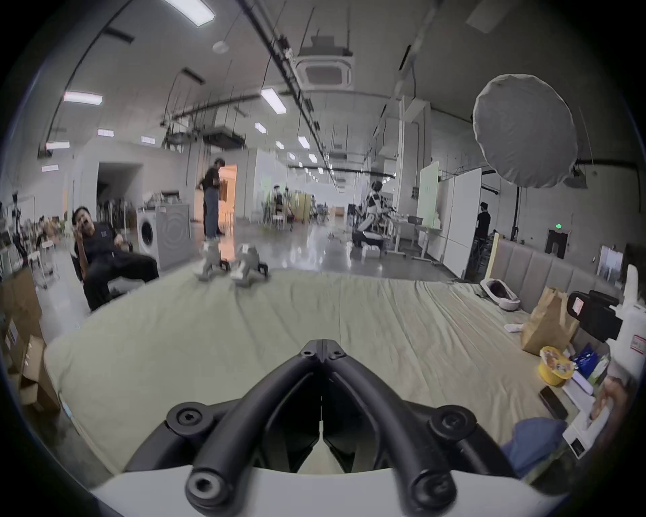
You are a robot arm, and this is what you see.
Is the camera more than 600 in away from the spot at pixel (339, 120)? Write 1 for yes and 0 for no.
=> 0
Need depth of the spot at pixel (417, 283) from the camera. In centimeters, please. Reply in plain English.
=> The range from the camera to the spot at pixel (417, 283) is 102.3 cm.
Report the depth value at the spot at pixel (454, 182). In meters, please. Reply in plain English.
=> The spot at pixel (454, 182) lies at roughly 2.902 m from the camera.
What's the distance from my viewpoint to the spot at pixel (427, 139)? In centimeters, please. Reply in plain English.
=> The camera is separated from the spot at pixel (427, 139) by 485.8 cm.
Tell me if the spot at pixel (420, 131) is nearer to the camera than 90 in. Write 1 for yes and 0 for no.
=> 0
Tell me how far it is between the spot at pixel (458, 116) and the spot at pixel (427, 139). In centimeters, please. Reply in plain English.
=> In the real scene, the spot at pixel (458, 116) and the spot at pixel (427, 139) are separated by 178.2 cm, point to point.
